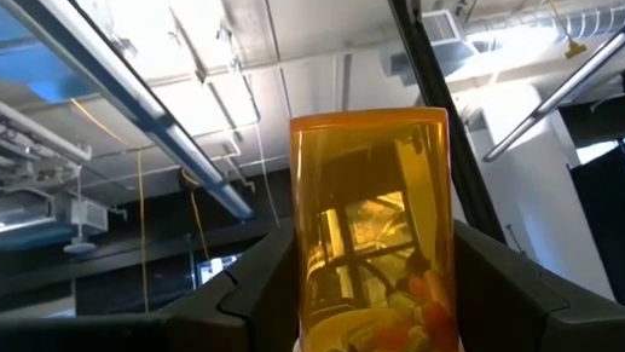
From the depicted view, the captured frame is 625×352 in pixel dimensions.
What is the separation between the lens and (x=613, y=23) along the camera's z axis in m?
2.824

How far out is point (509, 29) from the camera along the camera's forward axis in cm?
292.4

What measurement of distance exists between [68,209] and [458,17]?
426.7 centimetres

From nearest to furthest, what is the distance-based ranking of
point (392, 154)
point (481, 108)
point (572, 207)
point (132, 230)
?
point (392, 154), point (572, 207), point (481, 108), point (132, 230)

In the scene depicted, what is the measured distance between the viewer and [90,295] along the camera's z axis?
461.2 centimetres

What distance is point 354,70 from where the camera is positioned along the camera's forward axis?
3438 mm

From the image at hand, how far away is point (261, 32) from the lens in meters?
2.834

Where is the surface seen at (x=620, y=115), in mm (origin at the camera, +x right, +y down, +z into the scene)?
(4002, -784, 4813)

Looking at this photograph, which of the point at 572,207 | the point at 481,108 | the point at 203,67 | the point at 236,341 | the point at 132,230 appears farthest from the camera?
the point at 132,230

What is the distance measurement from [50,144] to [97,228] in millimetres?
1373

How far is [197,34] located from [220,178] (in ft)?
3.981

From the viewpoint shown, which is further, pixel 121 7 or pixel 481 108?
pixel 481 108

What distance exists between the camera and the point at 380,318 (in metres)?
0.085

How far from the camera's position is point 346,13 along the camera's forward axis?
2.815 metres

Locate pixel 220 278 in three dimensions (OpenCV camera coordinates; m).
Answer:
(-0.017, 0.019, 0.073)

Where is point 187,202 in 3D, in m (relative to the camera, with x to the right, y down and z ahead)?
(-1.544, 0.331, 4.972)

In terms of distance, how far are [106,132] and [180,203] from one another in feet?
4.815

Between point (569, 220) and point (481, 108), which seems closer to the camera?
point (569, 220)

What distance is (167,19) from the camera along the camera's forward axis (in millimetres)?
2517

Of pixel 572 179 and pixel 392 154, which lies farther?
pixel 572 179

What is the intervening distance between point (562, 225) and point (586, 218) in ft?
1.000

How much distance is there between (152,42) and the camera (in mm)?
2657

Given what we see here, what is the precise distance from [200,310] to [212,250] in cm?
485.5
